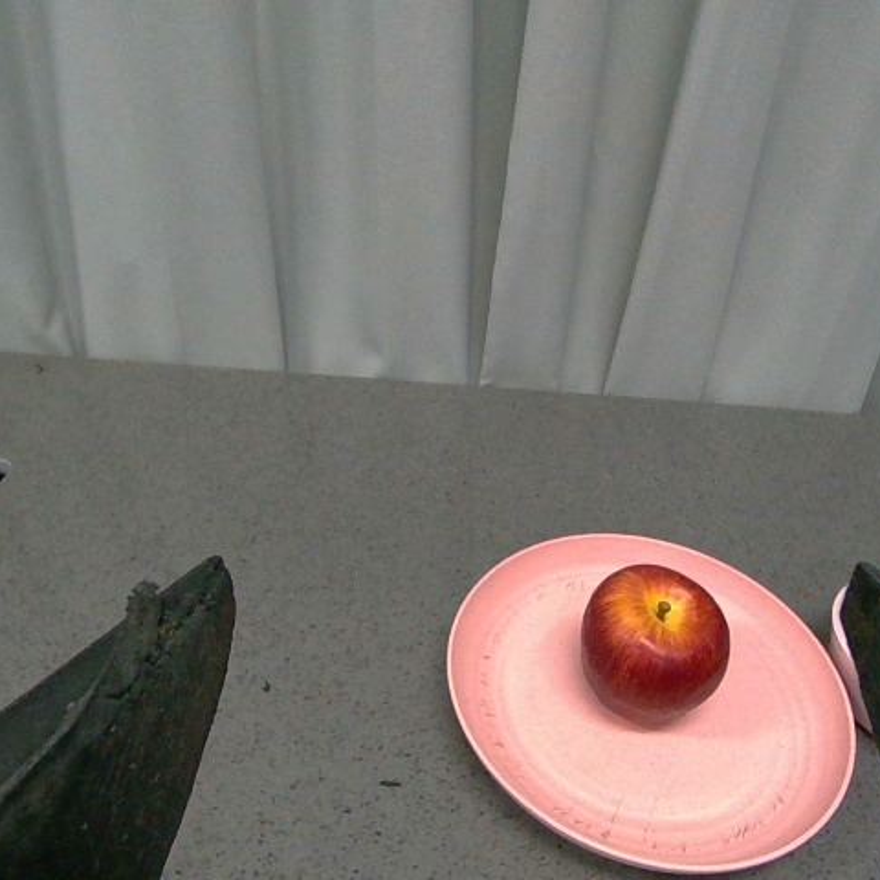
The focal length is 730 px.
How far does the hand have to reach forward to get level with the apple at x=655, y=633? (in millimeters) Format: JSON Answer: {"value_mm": 202}
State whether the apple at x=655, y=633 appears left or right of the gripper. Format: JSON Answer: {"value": "right"}
